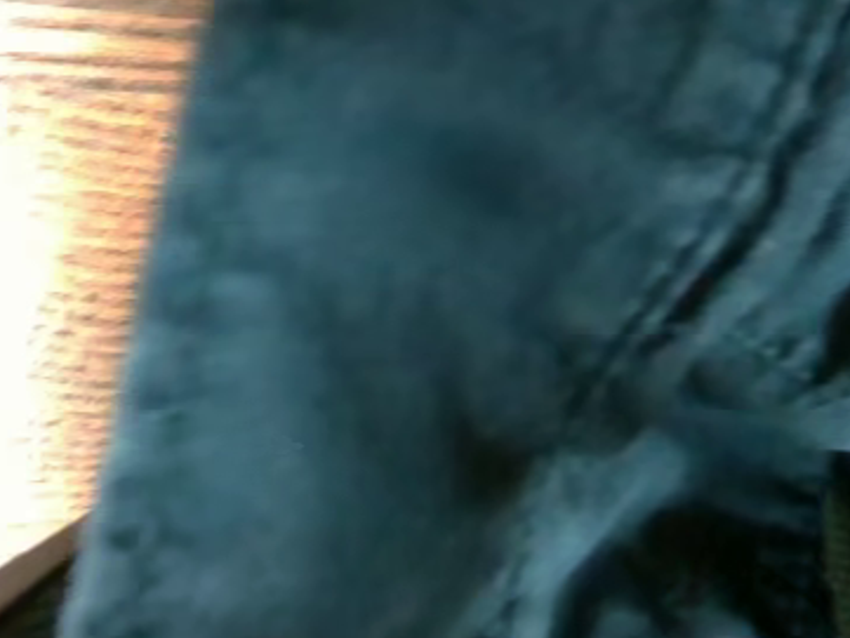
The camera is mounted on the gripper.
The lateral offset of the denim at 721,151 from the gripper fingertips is 2 centimetres to the right.
